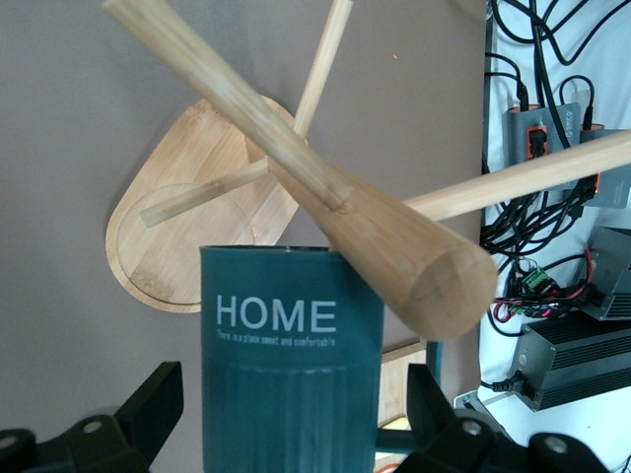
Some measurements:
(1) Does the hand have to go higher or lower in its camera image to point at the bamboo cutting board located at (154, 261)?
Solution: Up.
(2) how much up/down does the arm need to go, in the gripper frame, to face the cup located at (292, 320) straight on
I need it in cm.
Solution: 3.9 centimeters up.
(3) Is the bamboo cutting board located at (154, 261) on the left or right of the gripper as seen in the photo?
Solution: Left.
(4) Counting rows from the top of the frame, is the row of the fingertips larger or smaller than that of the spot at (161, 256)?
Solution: Larger.
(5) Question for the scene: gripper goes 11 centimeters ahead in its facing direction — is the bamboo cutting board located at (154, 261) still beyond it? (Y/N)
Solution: Y.
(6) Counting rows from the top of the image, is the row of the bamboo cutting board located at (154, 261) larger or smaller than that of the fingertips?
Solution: Smaller.
